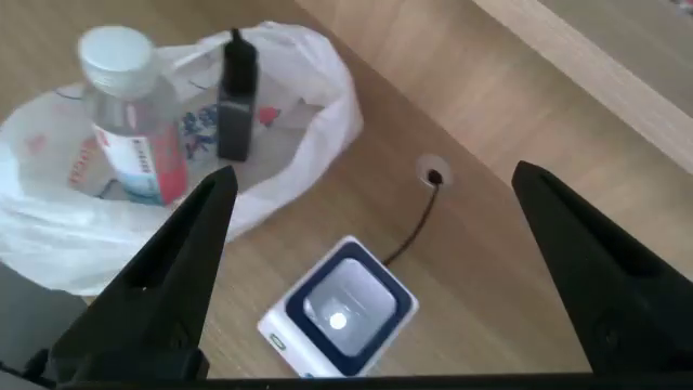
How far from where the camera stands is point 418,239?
441 millimetres

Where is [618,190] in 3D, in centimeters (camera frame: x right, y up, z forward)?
(33.3, 0.3, 41.9)

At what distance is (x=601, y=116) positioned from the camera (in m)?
0.388

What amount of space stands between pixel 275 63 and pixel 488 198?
34.1 cm

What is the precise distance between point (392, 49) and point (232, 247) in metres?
0.346

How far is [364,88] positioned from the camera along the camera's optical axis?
528mm

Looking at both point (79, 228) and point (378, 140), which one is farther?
point (378, 140)

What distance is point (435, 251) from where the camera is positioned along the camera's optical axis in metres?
0.440

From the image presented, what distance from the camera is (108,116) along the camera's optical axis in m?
0.240

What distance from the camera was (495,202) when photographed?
503mm

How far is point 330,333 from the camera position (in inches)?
12.24

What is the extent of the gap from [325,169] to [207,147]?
0.470 feet

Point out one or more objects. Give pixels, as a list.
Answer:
- scanner [338, 309]
- bag [324, 98]

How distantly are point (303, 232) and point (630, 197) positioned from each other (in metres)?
0.392

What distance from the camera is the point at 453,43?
44.1 cm

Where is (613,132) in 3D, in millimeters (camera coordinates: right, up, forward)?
(303, 67, 389)

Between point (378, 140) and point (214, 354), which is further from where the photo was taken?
point (378, 140)
